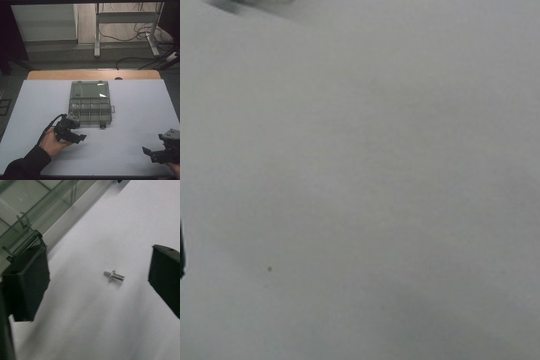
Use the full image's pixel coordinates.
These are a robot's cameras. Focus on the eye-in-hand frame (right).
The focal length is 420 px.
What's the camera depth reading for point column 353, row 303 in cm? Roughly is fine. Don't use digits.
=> Sixteen centimetres
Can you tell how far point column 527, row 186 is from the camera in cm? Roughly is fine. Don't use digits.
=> Eighteen centimetres
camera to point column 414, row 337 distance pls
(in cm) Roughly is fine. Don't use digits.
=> Fifteen centimetres
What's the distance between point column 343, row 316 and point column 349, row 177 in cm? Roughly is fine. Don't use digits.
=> Six centimetres
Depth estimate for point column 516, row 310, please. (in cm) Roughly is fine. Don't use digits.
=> Fifteen centimetres
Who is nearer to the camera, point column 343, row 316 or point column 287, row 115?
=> Point column 343, row 316
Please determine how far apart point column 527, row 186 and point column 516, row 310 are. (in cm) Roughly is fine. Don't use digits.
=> Five centimetres
